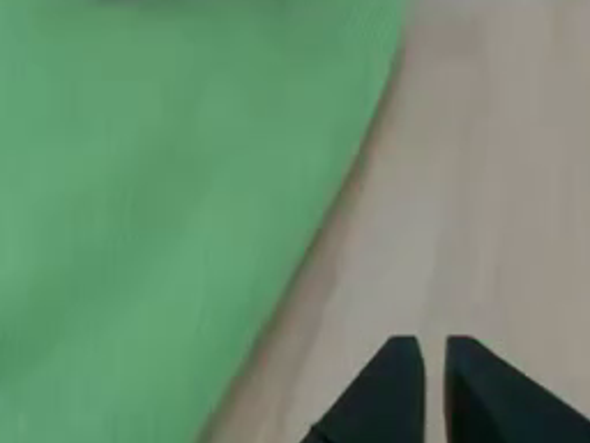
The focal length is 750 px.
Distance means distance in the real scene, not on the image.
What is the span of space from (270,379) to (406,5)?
0.131 metres

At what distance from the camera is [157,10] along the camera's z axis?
234 millimetres

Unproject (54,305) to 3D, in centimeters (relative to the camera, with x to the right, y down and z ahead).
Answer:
(-5.6, 2.0, 18.1)

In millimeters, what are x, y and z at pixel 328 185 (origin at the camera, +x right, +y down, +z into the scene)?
(9, -9, 200)

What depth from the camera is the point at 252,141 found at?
0.681ft

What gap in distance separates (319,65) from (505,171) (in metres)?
0.064

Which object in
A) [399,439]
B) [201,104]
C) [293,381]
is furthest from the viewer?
[201,104]

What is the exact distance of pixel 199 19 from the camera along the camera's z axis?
23.2 centimetres

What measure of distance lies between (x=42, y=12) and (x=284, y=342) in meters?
0.128

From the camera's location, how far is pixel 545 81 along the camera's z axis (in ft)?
0.727

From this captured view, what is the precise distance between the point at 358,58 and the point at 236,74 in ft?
0.120

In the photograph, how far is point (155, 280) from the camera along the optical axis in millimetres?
185

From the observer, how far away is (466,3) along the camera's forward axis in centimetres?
23.9

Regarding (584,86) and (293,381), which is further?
(584,86)

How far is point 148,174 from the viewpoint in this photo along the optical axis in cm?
20.1

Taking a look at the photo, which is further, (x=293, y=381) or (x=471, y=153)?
(x=471, y=153)

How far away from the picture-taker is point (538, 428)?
7.3 centimetres

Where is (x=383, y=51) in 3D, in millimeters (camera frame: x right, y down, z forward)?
(27, -51, 227)

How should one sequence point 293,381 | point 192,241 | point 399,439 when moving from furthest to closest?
point 192,241
point 293,381
point 399,439

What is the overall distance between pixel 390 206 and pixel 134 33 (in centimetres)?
9.4

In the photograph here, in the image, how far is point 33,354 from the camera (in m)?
0.174
